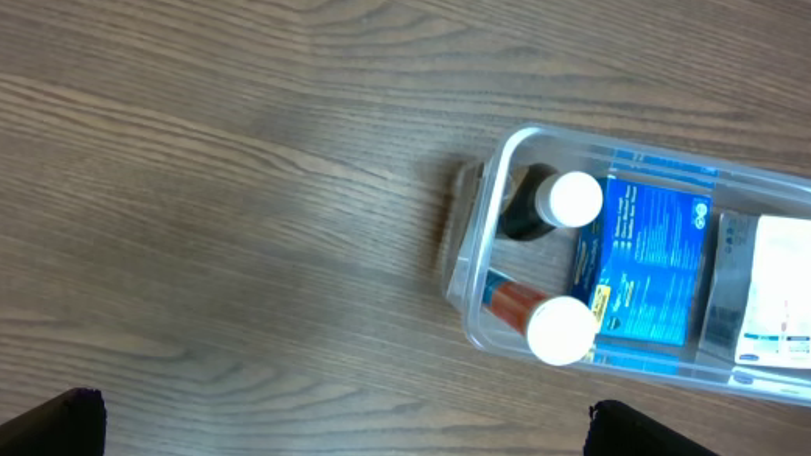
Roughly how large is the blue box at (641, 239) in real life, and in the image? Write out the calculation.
True size ~ 11.0 cm
Edges: (622, 338), (653, 185)
Size in the image = sqrt((653 - 622)**2 + (338 - 185)**2) = 156 px
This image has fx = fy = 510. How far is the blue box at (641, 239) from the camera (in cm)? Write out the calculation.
Distance from the camera = focal length * true size / size in the image = 510 * 11.0 / 156 = 36.0 cm
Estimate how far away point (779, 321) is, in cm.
35.4
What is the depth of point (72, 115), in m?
0.348
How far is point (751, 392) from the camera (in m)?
0.322
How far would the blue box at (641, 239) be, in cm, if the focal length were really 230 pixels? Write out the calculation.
Distance from the camera = focal length * true size / size in the image = 230 * 11.0 / 156 = 16.2 cm
